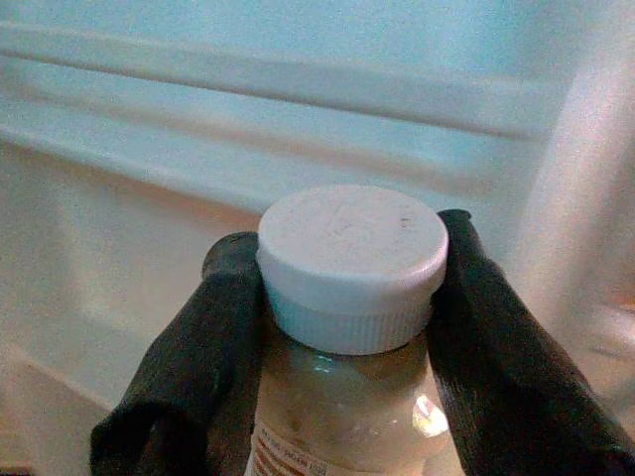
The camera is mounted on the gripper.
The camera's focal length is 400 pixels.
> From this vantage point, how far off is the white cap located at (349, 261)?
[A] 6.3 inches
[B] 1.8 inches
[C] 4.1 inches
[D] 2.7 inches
D
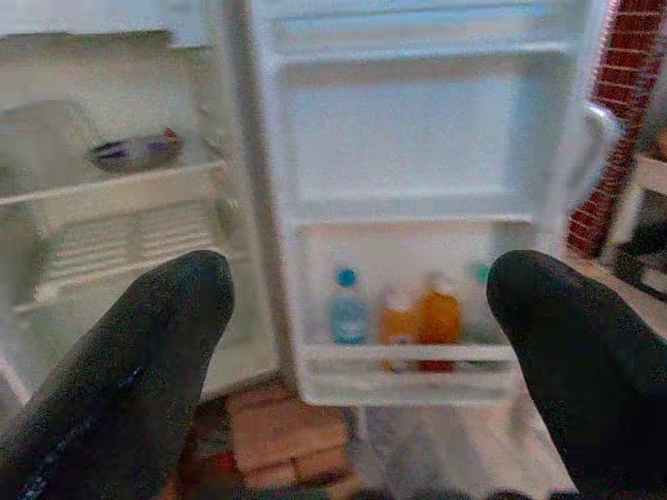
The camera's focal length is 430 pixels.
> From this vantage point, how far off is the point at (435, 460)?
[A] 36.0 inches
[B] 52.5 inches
A
